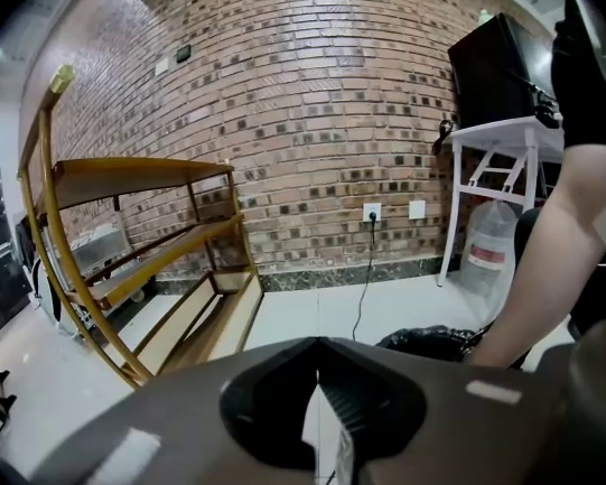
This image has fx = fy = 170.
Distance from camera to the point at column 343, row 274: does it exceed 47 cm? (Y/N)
Y

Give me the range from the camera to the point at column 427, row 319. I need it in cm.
56.3 cm.

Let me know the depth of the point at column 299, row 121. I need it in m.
Around 0.658 m.

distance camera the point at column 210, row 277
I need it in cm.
85.6 cm.

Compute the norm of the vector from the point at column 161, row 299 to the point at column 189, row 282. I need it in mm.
Roughly 308 mm in a straight line.

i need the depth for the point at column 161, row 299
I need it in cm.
Somewhere near 97.3 cm.

